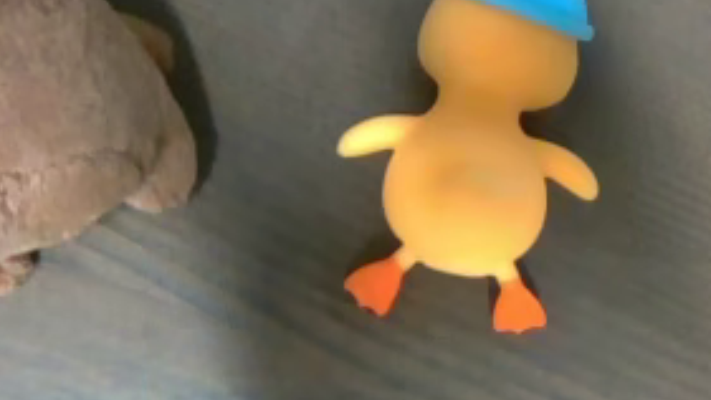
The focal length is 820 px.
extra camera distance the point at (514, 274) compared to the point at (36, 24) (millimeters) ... 46
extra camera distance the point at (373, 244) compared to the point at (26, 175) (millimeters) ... 67
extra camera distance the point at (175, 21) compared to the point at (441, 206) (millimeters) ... 49
